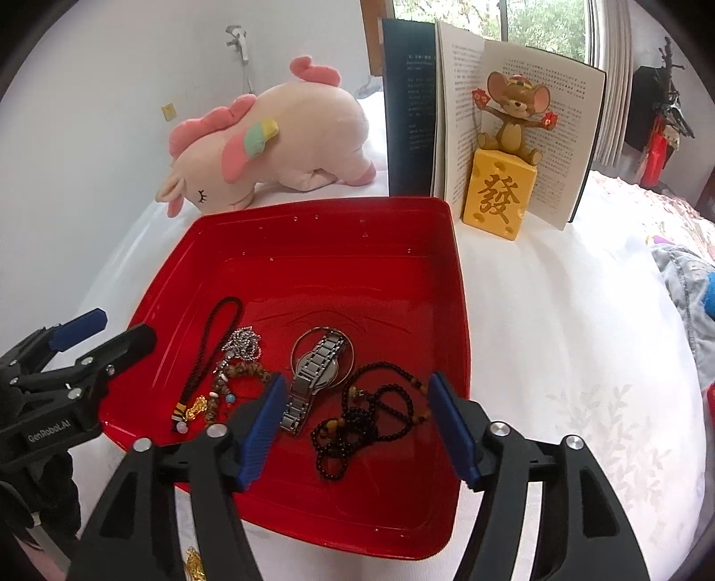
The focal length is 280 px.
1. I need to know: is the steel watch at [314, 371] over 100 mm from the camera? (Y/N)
Y
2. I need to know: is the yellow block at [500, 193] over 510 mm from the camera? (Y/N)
N
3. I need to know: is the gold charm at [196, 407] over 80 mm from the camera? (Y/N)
Y
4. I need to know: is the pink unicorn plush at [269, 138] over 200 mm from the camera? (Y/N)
Y
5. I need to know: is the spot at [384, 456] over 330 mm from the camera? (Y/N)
N
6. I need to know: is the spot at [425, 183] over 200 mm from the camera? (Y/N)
Y
